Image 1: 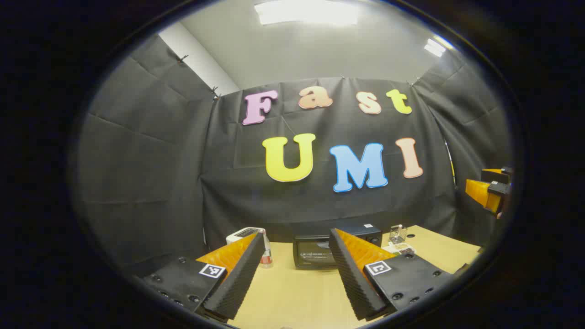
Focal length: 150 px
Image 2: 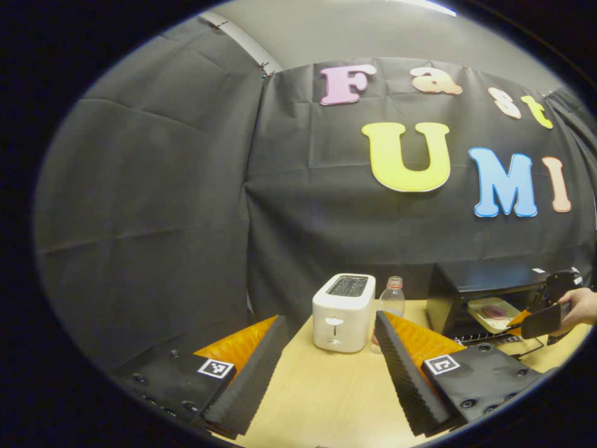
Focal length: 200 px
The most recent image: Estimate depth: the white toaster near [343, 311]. 38.4 cm
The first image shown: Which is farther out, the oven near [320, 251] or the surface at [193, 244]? The surface at [193, 244]
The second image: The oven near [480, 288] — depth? 27.0 cm
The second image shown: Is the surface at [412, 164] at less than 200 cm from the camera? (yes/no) Yes
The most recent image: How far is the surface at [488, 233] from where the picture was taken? 50.1 cm
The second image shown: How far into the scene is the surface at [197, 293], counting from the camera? 60.2 cm
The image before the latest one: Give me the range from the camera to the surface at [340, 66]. 178.8 cm
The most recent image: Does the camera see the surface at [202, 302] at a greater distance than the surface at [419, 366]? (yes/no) Yes
